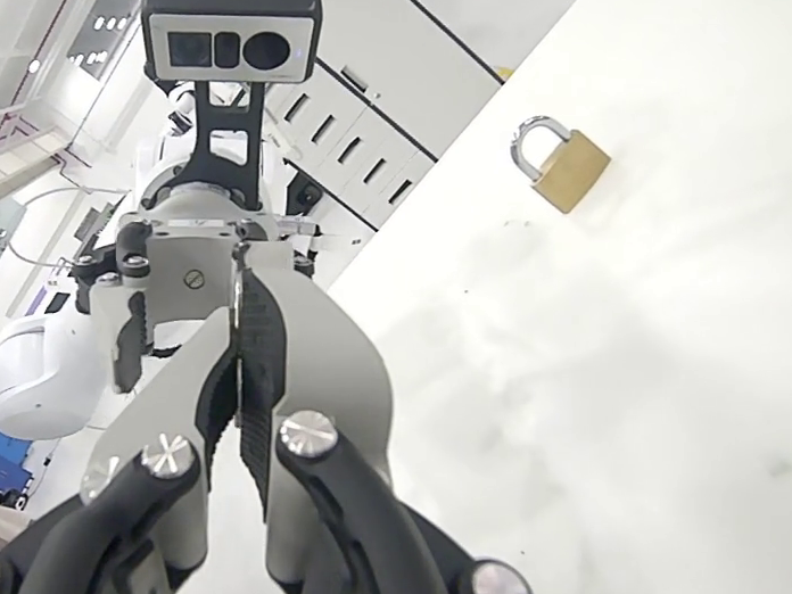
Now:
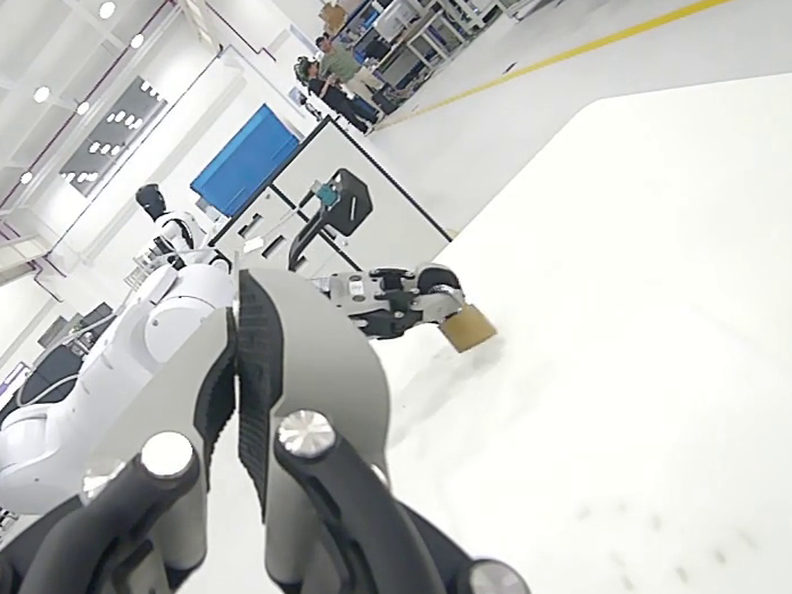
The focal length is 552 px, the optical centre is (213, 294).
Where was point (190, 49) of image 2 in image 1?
out of view
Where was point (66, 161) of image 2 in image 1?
[72, 42]
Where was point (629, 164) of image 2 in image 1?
out of view
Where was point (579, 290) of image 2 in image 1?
[727, 111]
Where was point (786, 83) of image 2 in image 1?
out of view
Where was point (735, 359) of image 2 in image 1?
out of view
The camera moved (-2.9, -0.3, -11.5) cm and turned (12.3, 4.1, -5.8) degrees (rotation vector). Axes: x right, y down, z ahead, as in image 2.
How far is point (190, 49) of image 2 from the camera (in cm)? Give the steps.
Same point in image 1: out of view, so can't triangulate
Depth by eye ≈ 570.5 cm
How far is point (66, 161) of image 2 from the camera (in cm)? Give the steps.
Same point in image 1: (72, 42)
Lens distortion: small
With the camera's turn undone = (72, 42) rotated by (-12.3, -4.1, 5.8) degrees = (60, 157)
Parallax in x = 60 - 66 = -6 px, too small to triangulate
Depth by eye ≈ 583.9 cm
